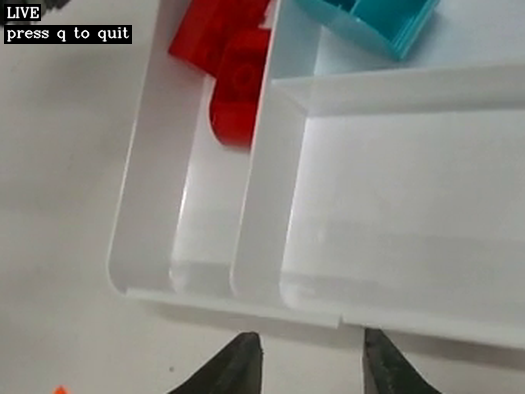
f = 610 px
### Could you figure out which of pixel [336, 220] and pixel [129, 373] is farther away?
pixel [129, 373]

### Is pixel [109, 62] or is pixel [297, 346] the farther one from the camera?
pixel [109, 62]

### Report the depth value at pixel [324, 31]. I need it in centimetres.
~31.0 cm

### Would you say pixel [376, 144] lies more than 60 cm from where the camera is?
no

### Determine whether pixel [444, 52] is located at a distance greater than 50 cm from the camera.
no

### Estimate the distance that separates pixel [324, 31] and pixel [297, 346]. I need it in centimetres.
~15.5 cm

